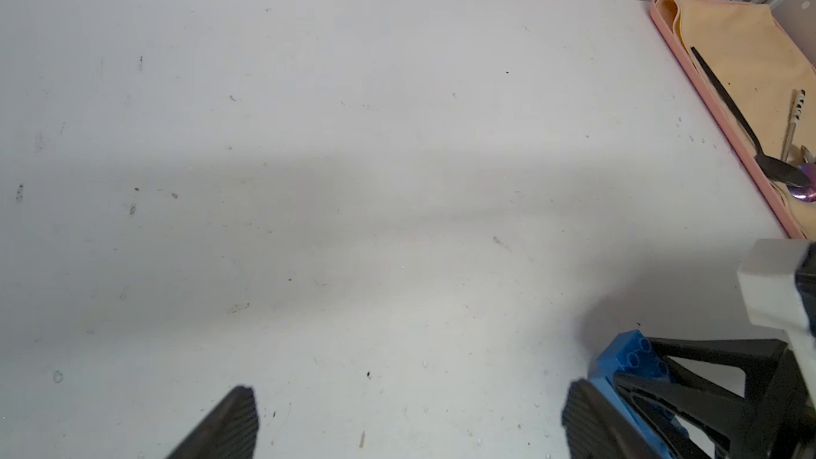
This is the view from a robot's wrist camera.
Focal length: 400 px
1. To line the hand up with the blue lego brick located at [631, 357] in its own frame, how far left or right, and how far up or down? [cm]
Shift 14.4 cm to the right and 12.5 cm down.
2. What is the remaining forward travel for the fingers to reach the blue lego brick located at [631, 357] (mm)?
Approximately 116 mm.
